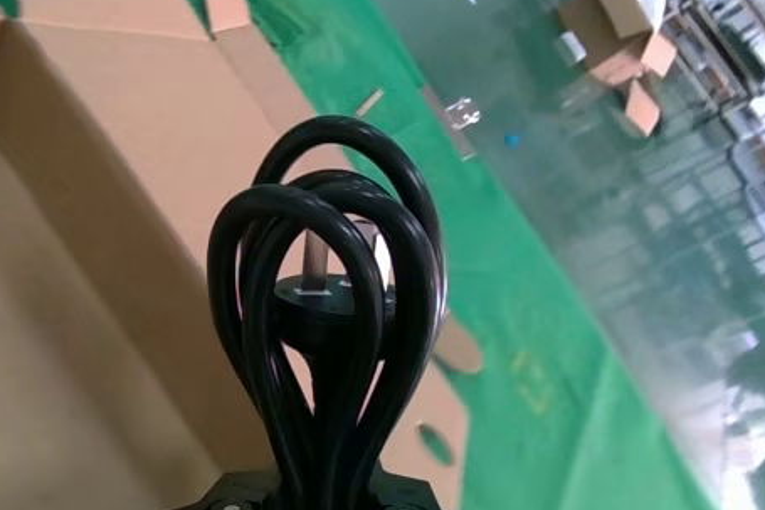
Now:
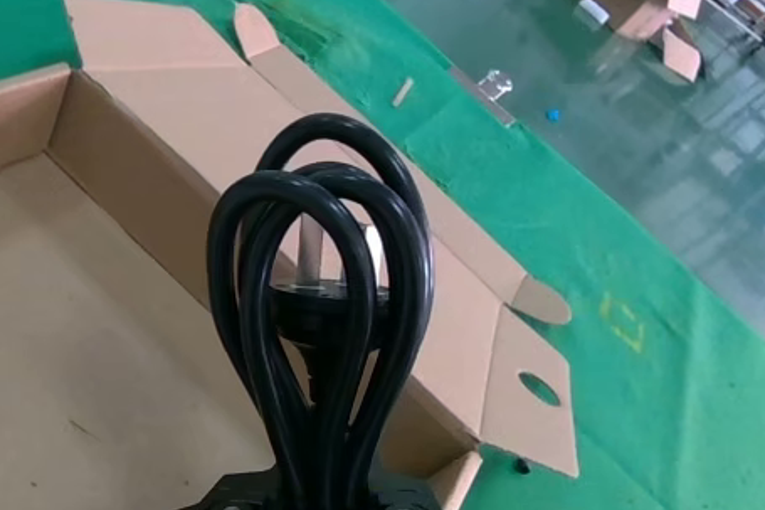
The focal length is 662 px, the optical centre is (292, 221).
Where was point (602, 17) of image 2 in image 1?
[579, 54]
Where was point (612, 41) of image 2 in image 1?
[583, 79]
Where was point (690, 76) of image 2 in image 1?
[645, 130]
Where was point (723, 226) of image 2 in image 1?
[641, 277]
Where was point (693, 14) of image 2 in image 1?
[662, 72]
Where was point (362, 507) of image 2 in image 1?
on the gripper
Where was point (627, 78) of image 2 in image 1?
[589, 118]
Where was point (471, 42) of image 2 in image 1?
[450, 49]
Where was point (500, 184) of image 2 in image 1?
[444, 217]
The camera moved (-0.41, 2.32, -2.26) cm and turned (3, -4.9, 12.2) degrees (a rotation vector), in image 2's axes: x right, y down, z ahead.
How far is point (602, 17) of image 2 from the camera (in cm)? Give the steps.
Match in image 1: (579, 54)
Lens distortion: small
Without the rotation = (579, 54) rotated by (-3, 4.9, -12.2) degrees = (604, 20)
Parallax in y = 20 - 17 = 3 px, too small to triangulate
Depth: about 372.3 cm
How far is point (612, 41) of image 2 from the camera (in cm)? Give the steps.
Match in image 1: (583, 79)
Lens distortion: small
Without the rotation = (583, 79) rotated by (-3, 4.9, -12.2) degrees = (614, 44)
Parallax in y = 44 - 41 = 3 px, too small to triangulate
Depth: about 378.8 cm
